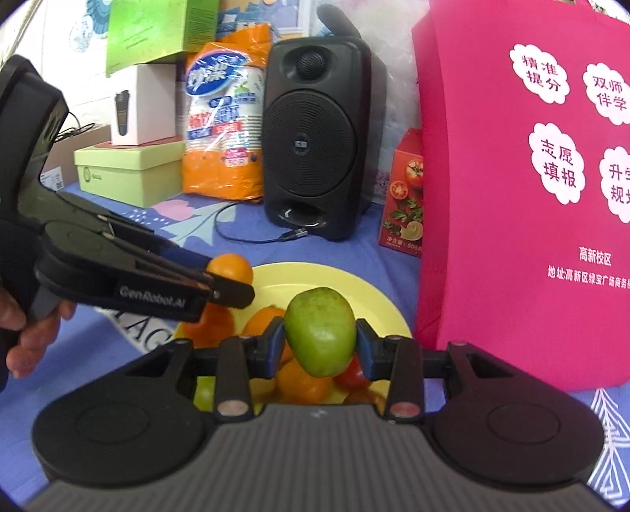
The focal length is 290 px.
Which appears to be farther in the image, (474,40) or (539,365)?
(474,40)

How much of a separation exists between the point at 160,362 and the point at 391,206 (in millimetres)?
275

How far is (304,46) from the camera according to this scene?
253mm

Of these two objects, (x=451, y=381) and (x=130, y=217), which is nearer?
(x=451, y=381)

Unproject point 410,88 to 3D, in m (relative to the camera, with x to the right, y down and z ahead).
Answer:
(0.124, -0.219, 0.335)

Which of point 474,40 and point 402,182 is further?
point 402,182

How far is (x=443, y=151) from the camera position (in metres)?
0.190

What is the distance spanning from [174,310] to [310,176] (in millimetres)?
225

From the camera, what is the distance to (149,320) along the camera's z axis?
232mm

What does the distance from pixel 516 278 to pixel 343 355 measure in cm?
13.6

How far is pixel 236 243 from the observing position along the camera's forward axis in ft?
1.091

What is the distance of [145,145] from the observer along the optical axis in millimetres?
405

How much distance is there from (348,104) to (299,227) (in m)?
0.154

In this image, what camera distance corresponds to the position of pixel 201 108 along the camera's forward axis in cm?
37.6

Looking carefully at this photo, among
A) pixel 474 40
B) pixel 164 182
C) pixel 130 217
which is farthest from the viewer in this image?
pixel 164 182

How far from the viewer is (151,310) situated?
11.1 centimetres

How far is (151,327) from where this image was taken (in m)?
0.226

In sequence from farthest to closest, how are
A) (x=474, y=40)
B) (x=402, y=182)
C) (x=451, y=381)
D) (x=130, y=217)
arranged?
(x=130, y=217) → (x=402, y=182) → (x=474, y=40) → (x=451, y=381)

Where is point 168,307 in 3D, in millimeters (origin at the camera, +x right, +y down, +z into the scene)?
(-67, 25, 118)

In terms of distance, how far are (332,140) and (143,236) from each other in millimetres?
200

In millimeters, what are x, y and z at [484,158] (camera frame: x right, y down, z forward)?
(118, -66, 175)

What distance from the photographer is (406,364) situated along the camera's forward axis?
0.076 m

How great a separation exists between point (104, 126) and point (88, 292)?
2.447 ft
